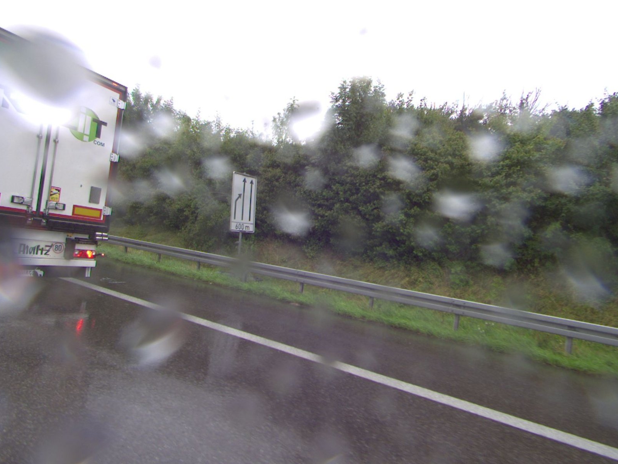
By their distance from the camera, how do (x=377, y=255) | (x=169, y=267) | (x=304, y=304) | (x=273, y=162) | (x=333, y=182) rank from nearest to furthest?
(x=304, y=304) < (x=169, y=267) < (x=377, y=255) < (x=333, y=182) < (x=273, y=162)

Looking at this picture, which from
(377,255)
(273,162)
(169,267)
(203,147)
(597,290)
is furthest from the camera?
(203,147)

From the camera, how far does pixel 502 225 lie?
1155cm

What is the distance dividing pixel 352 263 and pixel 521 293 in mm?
5476

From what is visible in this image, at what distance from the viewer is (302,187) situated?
49.7 ft

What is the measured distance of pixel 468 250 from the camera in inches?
489

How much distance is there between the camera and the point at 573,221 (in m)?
10.9

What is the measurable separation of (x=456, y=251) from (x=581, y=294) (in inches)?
135

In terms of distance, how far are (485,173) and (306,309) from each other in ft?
22.5

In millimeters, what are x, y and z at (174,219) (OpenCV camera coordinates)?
(-6691, -578, 18897)

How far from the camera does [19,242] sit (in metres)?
6.39

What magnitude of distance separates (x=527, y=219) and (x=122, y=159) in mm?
11131

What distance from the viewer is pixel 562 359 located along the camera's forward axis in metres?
6.76

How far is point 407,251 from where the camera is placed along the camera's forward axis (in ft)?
42.8

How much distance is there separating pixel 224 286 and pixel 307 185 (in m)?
5.91

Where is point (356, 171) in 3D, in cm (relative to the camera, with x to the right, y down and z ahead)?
(166, -203, 1350)

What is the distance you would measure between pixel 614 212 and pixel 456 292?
4.59 meters

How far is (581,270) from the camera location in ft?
35.4

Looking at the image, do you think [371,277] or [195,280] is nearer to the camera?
[195,280]

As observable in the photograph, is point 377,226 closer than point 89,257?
No

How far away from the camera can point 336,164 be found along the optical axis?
15275 millimetres

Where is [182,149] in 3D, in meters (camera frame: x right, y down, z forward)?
(-5.97, -3.74, 18.08)
